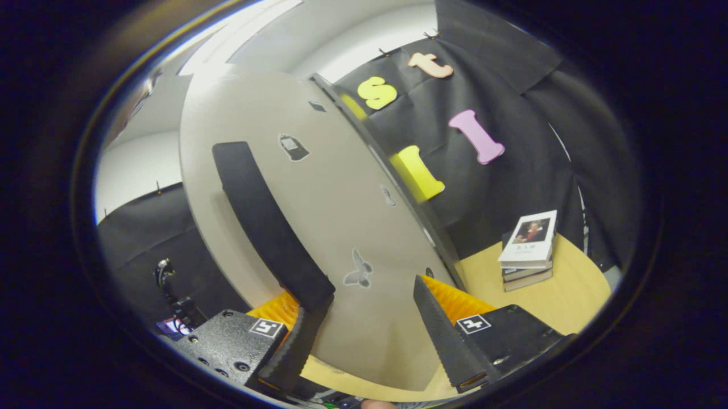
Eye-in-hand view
Judging by depth only, is pixel (x=479, y=289) nearer to the viewer than pixel (x=464, y=267)? (yes/no)
=> yes
Depth to pixel (x=480, y=292), please. [cm]
=> 34.7 cm
Is pixel (x=433, y=112) further away from the camera than pixel (x=393, y=133)? (yes/no)
=> no
Distance from pixel (x=480, y=292) to pixel (x=479, y=289), in cm?
=> 1.4 cm
